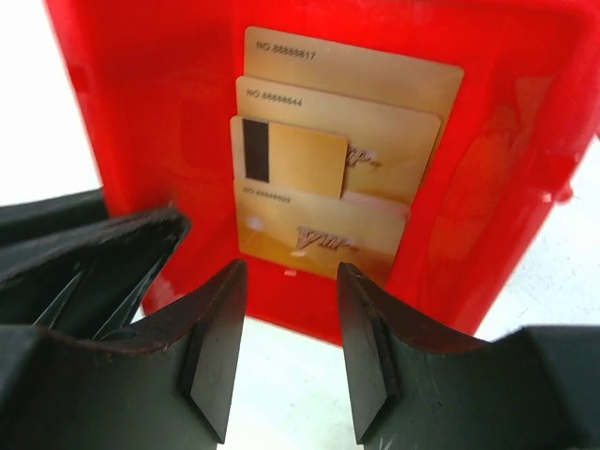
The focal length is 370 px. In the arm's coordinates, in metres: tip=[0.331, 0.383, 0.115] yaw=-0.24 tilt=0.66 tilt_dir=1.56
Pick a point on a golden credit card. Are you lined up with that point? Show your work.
Golden credit card: pixel (292, 229)
Spot straight below the gripper: (307, 240)
Gap right in the picture ≈ -0.008 m
Gap up in the picture ≈ 0.006 m
Picture right, in the arm's axes = (cos(yaw), sin(yaw)) = (cos(-0.24), sin(-0.24)) = (0.971, -0.238)
Picture up, in the arm's axes = (-sin(yaw), cos(yaw)) = (0.238, 0.971)
Move = gap right × picture right + gap up × picture up = -0.008 × (0.971, -0.238) + 0.006 × (0.238, 0.971) = (-0.006, 0.008) m
New position = tip + move = (0.331, 0.383) + (-0.006, 0.008) = (0.325, 0.391) m
Length of the move = √((-0.006)² + 0.008²) = 0.010 m
Lined up (within 0.02 m)? 0.010 < 0.02, so yes
